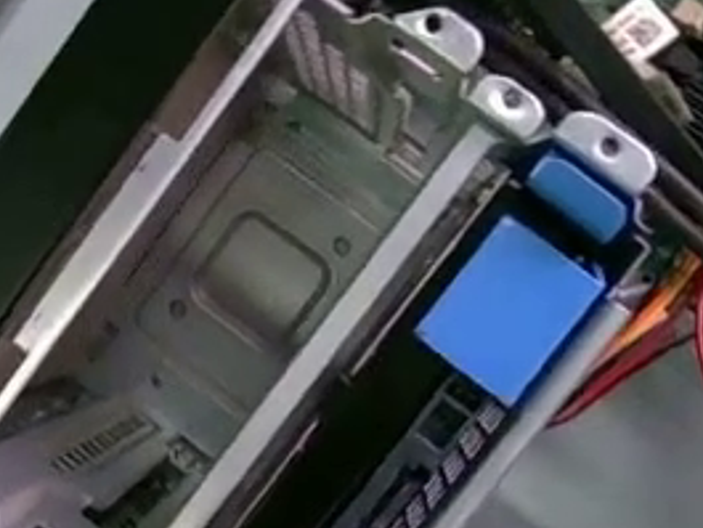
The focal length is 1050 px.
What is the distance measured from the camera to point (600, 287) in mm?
185

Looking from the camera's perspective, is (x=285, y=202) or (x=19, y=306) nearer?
(x=19, y=306)

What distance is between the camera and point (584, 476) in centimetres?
34.1

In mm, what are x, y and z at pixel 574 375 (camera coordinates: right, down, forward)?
(39, 20, 195)

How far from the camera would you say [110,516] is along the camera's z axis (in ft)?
0.768

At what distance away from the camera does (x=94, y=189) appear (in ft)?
0.555

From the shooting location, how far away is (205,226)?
0.340 metres

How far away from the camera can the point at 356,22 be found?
0.615 feet

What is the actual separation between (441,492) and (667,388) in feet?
0.549

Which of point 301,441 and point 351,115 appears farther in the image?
point 351,115

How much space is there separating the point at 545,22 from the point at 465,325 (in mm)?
105

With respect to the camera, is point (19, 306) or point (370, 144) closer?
point (19, 306)

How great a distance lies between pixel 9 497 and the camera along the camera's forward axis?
0.195 metres

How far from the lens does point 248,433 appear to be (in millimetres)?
189

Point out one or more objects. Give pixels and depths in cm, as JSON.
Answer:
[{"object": "drive cage", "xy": [229, 287], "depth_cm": 34.0}]

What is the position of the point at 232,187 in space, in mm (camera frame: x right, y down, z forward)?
(-39, -25, 340)

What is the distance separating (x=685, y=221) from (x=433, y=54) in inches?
3.73

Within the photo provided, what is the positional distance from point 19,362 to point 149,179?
0.041 metres
